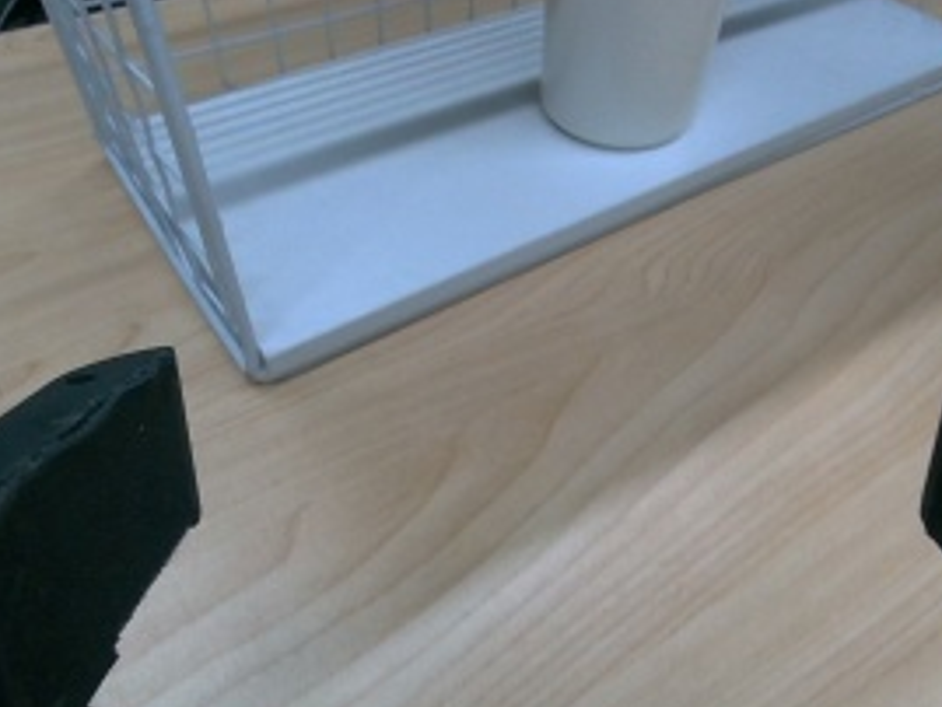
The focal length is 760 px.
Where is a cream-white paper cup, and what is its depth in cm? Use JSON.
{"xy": [632, 19], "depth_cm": 26.1}
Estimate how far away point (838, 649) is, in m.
0.20
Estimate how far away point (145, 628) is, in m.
0.19
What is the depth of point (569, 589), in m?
0.20
